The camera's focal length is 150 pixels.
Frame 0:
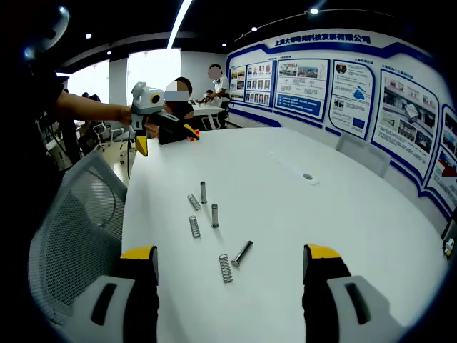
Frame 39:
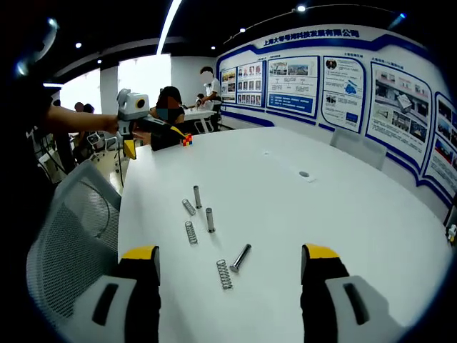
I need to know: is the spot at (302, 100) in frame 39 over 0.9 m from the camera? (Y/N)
Y

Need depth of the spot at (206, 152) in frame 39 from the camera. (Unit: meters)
0.67 m

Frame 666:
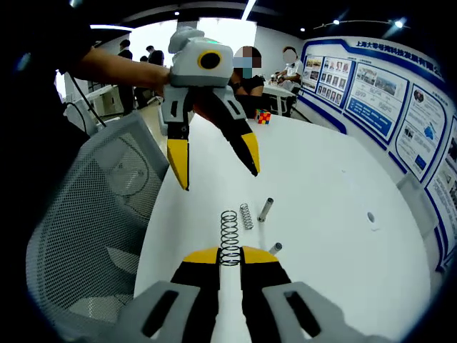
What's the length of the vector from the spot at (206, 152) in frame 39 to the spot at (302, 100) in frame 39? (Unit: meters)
2.18 m

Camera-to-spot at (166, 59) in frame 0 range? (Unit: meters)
3.20 m

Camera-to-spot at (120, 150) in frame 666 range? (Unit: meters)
0.25 m

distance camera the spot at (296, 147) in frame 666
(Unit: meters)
0.53 m

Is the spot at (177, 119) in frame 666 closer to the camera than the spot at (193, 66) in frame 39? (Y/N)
Y

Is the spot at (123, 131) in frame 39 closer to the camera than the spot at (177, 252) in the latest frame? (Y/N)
N

